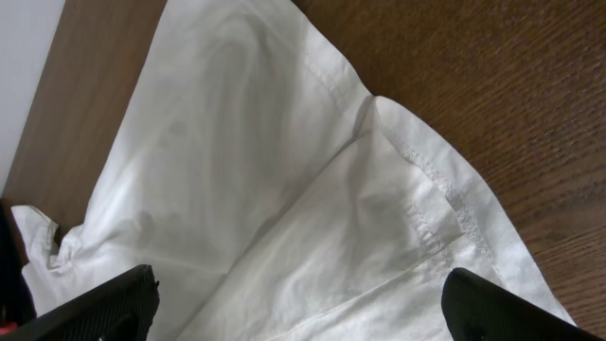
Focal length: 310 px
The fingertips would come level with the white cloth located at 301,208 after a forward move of 0.098 metres.
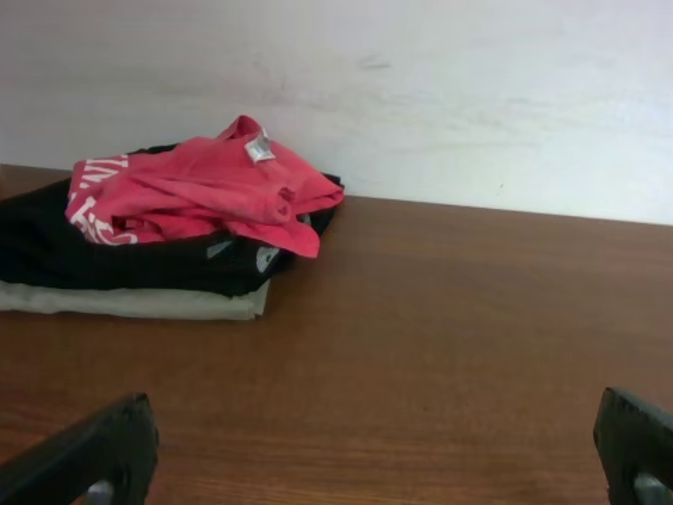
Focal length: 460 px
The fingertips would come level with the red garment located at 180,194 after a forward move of 0.309 metres.
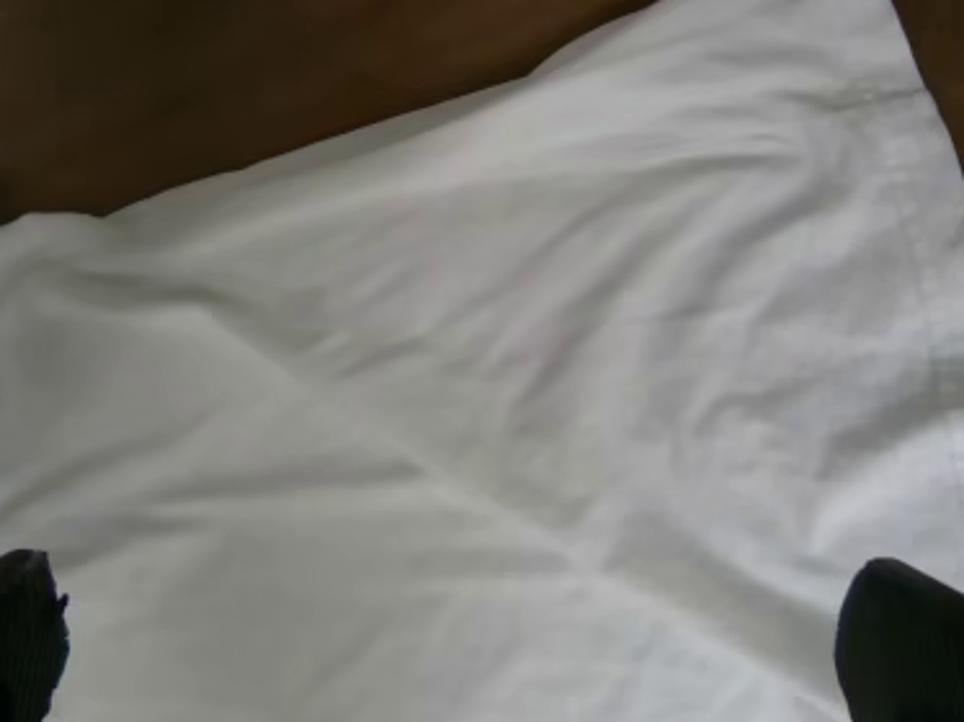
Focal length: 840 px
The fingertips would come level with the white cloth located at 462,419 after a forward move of 0.211 metres.
